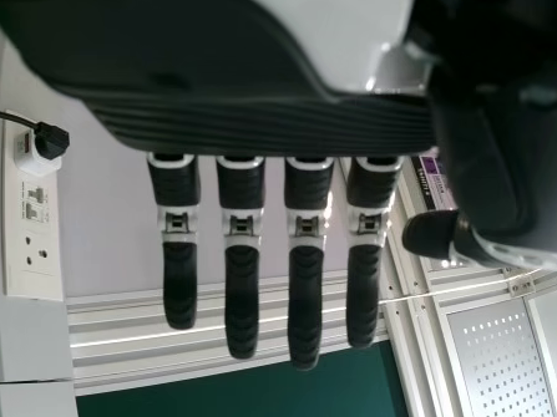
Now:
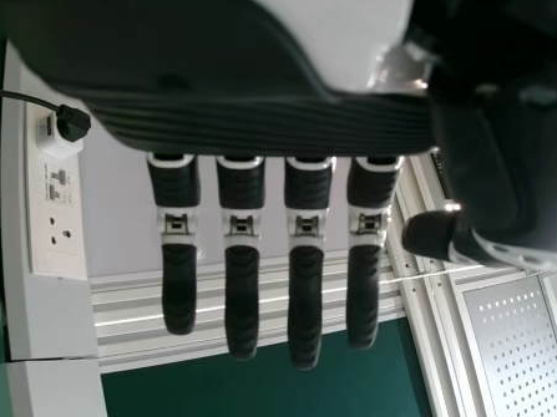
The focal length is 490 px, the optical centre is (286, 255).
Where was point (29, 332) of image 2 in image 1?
[2, 355]
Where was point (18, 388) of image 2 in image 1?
out of view
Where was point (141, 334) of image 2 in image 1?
[119, 356]
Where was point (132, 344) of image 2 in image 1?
[109, 366]
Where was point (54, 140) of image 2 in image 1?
[31, 157]
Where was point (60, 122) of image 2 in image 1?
[38, 140]
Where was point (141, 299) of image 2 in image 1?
[120, 320]
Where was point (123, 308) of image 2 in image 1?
[101, 329]
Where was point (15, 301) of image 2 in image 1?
out of view
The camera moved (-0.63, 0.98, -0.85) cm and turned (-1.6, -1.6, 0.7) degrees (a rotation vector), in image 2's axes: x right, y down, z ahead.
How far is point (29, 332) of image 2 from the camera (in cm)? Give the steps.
Same point in image 1: (2, 355)
Lens distortion: too large to triangulate
Estimated depth ≈ 37.1 cm
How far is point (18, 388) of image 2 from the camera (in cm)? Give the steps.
Same point in image 1: out of view, so can't triangulate
Estimated depth ≈ 35.5 cm
